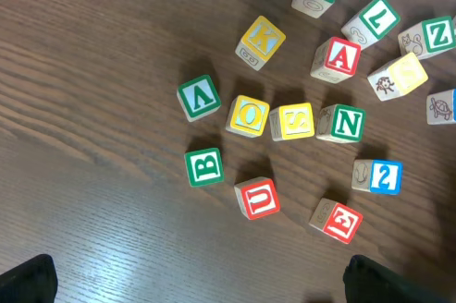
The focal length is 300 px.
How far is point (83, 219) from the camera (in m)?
0.287
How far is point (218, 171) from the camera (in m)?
0.263
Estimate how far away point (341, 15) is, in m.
0.296
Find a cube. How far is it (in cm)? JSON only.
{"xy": [263, 40], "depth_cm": 26.2}
